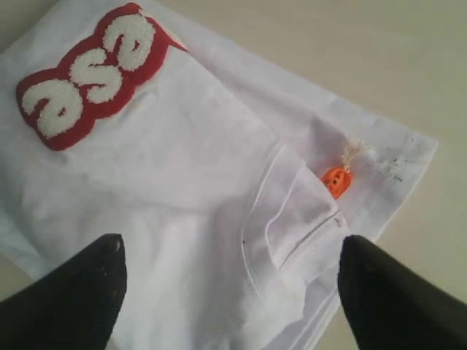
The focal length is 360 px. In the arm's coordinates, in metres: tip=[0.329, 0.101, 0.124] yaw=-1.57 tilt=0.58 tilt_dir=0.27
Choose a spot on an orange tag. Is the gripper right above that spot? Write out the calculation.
Orange tag: pixel (338, 179)
Spot straight below the gripper: (257, 245)
Offset right in the image ~ 0.054 m
Offset up in the image ~ 0.046 m
Image right, in the arm's axes = (cos(yaw), sin(yaw)) = (cos(-1.57), sin(-1.57)) = (0.001, -1.000)
Image up, in the arm's axes = (-sin(yaw), cos(yaw)) = (1.000, 0.001)
Move = offset right * image right + offset up * image up = 0.054 * (0.001, -1.000) + 0.046 * (1.000, 0.001) = (0.046, -0.054) m
Target = tip + move = (0.329, 0.101) + (0.046, -0.054) = (0.375, 0.047) m
Length of the move = sqrt(0.046**2 + (-0.054)**2) = 0.071 m
Lined up (within 0.02 m)? 0.071 >= 0.02, so no
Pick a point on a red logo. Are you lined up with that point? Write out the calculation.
Red logo: pixel (95, 80)
Spot straight below the gripper: (257, 245)
Offset right in the image ~ -0.120 m
Offset up in the image ~ 0.117 m
Image right, in the arm's axes = (cos(yaw), sin(yaw)) = (cos(-1.57), sin(-1.57)) = (0.001, -1.000)
Image up, in the arm's axes = (-sin(yaw), cos(yaw)) = (1.000, 0.001)
Move = offset right * image right + offset up * image up = -0.120 * (0.001, -1.000) + 0.117 * (1.000, 0.001) = (0.117, 0.120) m
Target = tip + move = (0.329, 0.101) + (0.117, 0.120) = (0.446, 0.221) m
Length of the move = sqrt(0.117**2 + 0.120**2) = 0.168 m
Lined up (within 0.02 m)? 0.168 >= 0.02, so no
